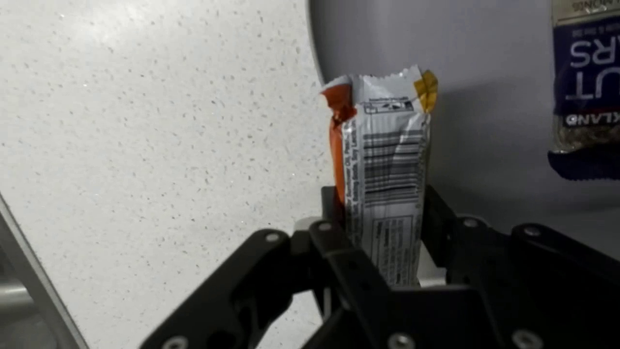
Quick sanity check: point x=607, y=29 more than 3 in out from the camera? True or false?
true
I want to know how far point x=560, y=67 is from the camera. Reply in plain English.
In this image, the depth of point x=560, y=67 is roughly 165 mm.
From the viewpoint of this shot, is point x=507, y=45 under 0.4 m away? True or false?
true
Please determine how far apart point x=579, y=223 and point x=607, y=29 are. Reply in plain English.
A string stretched from point x=579, y=223 to point x=607, y=29 would measure 96 mm.
